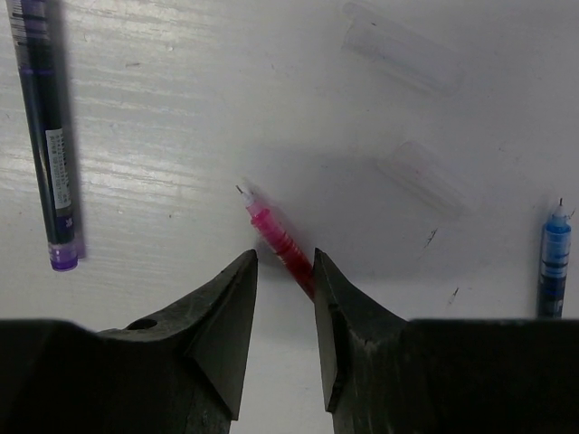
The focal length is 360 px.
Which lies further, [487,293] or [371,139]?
[487,293]

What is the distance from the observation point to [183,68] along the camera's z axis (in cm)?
12.1

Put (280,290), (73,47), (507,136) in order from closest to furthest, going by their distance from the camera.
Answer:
(73,47)
(507,136)
(280,290)

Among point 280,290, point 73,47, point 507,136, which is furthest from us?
point 280,290

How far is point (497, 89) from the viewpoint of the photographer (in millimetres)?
129

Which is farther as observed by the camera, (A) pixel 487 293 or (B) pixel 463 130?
(A) pixel 487 293

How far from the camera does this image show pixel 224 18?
0.378ft

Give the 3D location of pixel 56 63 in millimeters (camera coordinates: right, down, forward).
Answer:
(-80, -51, 118)

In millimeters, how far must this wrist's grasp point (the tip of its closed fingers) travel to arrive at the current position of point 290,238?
9

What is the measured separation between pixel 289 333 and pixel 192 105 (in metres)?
0.11

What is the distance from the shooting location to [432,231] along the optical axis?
15.4 centimetres

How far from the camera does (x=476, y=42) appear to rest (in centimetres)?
12.2

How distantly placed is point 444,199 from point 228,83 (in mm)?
97

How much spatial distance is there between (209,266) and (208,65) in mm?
82

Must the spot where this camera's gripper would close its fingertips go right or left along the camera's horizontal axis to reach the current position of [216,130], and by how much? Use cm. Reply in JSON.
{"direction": "left", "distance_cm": 2.4}

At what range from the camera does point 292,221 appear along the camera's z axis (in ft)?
0.48

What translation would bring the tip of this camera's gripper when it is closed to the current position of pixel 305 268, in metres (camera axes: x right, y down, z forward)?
(0.009, 0.005, 0.006)

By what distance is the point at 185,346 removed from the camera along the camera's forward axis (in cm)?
6.1

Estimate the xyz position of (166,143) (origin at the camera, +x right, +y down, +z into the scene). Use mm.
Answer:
(-48, -27, 132)

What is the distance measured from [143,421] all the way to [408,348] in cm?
4.2

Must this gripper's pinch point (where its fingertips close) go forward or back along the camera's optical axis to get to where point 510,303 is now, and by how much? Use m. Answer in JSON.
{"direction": "forward", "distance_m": 0.025}

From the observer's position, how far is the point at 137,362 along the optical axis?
0.156 ft

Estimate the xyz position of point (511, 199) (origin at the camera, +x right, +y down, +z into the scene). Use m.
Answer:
(0.091, -0.007, 0.149)

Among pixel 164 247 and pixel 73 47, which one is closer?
pixel 73 47

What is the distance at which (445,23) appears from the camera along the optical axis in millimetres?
119

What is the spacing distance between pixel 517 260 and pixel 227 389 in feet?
0.46
